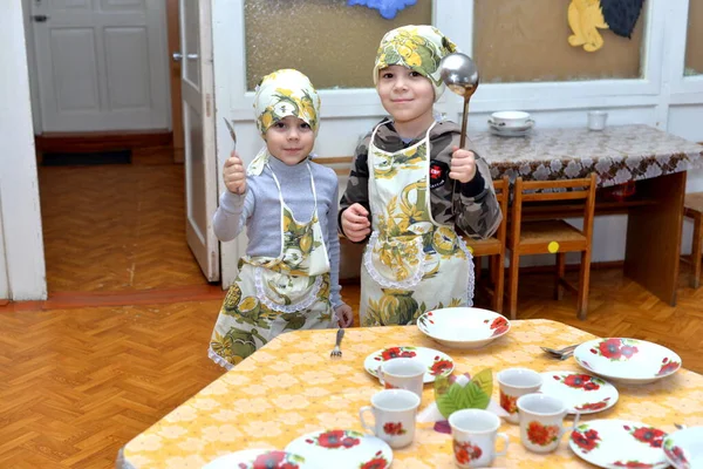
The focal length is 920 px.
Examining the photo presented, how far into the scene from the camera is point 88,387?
3205mm

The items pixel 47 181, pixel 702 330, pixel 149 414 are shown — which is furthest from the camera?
pixel 47 181

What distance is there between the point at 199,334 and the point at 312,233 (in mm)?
1429

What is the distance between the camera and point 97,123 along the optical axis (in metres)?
7.26

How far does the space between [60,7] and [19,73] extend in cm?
342

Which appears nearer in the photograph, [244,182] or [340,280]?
[244,182]

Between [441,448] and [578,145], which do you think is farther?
[578,145]

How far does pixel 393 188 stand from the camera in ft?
7.50

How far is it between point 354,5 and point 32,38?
3896 millimetres

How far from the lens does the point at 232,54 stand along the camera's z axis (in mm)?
3840

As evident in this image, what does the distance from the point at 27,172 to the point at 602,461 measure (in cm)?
314

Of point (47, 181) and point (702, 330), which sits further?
point (47, 181)

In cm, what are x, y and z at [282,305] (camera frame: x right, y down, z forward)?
(-18, 19, 242)

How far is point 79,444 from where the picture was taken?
9.20 feet

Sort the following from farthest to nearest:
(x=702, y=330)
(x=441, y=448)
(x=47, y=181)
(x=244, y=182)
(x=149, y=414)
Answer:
(x=47, y=181)
(x=702, y=330)
(x=149, y=414)
(x=244, y=182)
(x=441, y=448)

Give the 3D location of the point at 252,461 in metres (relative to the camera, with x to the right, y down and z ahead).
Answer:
(-0.15, 0.35, 1.40)

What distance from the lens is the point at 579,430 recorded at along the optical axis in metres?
1.49

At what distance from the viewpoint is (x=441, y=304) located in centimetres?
236

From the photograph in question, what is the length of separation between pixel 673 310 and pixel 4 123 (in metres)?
2.97

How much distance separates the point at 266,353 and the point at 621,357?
0.70m

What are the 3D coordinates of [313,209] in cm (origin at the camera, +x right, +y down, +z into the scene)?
(-10, -7, 241)

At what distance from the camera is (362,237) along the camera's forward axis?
2.22 meters

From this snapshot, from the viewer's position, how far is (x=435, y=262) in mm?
2316
